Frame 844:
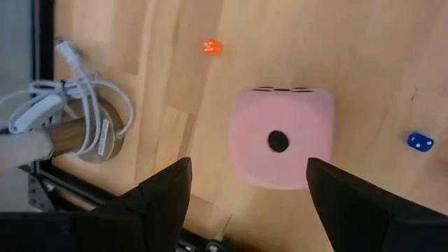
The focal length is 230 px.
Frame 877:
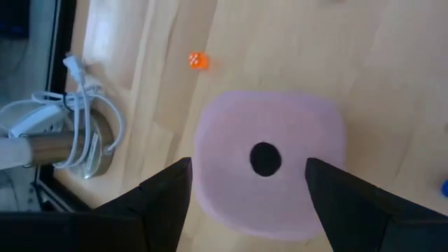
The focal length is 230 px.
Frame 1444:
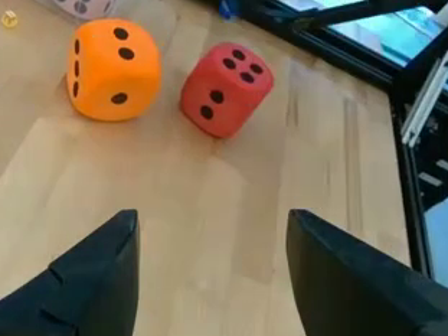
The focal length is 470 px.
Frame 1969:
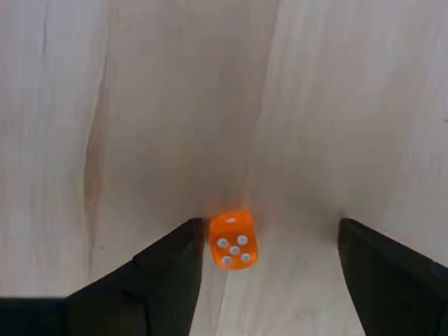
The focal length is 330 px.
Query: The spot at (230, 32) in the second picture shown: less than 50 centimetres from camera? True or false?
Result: True
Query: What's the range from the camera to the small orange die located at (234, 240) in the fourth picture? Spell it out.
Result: Ten centimetres
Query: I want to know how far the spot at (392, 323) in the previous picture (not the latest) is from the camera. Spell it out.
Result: Seven centimetres
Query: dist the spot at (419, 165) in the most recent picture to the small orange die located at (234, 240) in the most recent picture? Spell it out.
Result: Six centimetres
